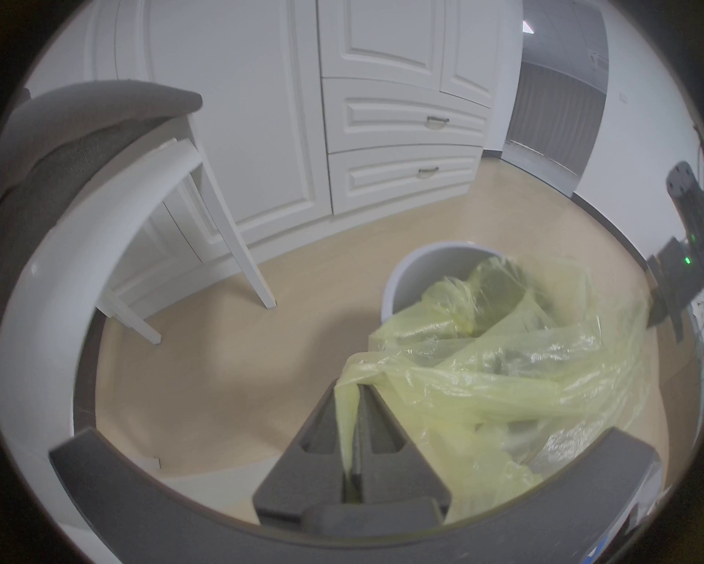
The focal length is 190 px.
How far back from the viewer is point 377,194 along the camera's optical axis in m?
0.589

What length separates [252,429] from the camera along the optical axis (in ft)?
0.915

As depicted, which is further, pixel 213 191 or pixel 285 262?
pixel 285 262

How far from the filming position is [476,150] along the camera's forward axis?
2.176ft

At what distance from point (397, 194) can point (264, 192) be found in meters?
0.443

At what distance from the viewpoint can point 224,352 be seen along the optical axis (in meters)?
0.377

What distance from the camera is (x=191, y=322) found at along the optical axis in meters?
0.422

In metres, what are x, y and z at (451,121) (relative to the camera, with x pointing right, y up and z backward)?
(0.356, 0.571, -0.499)

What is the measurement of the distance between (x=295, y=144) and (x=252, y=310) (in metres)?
0.417

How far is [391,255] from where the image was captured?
567 mm

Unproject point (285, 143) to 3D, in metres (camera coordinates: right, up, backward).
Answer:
(-0.149, 0.311, -0.356)

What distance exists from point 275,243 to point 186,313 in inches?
13.44

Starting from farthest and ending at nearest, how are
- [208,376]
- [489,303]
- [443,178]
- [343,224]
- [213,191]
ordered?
1. [443,178]
2. [343,224]
3. [208,376]
4. [213,191]
5. [489,303]

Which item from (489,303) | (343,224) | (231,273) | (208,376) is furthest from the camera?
(343,224)

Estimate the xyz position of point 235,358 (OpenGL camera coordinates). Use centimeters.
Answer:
(-26.3, -17.3, -37.0)

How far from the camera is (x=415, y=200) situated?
28.12 inches

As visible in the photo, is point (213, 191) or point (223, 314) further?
point (223, 314)

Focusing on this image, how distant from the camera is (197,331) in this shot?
40.6 centimetres

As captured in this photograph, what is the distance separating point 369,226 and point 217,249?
48.9cm

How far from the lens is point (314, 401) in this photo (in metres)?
0.319

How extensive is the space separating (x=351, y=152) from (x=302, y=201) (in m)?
0.188

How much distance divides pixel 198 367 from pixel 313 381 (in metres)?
0.285
